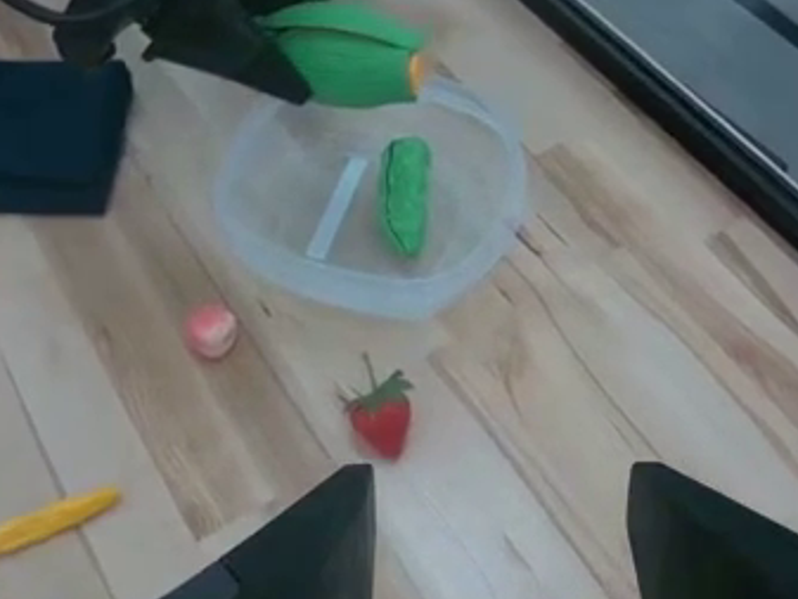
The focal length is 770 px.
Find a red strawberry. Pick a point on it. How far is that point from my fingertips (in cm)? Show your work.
Where the fingertips would meet: at (504, 490), depth ≈ 10.9 cm
Red strawberry: at (377, 410), depth ≈ 39.6 cm
Forward = object depth - fingertip depth = 39.6 - 10.9 = 28.7 cm
Right of the fingertips ≈ -3.7 cm
Down from the fingertips ≈ 0.8 cm
Straight-line distance = √(forward² + right² + down²) = √(28.7² + (-3.7)² + 0.8²) = 28.9 cm
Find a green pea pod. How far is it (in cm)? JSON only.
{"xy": [410, 155], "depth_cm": 47.5}
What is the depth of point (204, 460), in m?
0.40
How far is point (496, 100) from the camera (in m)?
0.55
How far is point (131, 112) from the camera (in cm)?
52.8
